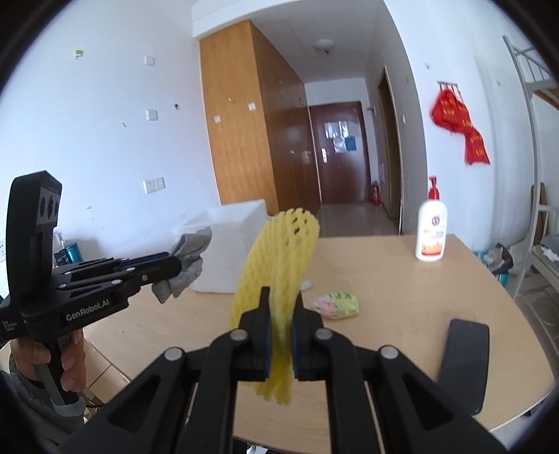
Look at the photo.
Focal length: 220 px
Prompt: closest to cam between point (247, 352) and point (409, 283)?
(a) point (247, 352)
(b) point (409, 283)
Response: a

Prompt: At what distance from the camera does point (196, 191) appear?
(a) 3505 mm
(b) 815 mm
(c) 1690 mm
Response: c

Prompt: distance from camera to point (187, 109)?
(a) 857 mm
(b) 1495 mm
Response: b

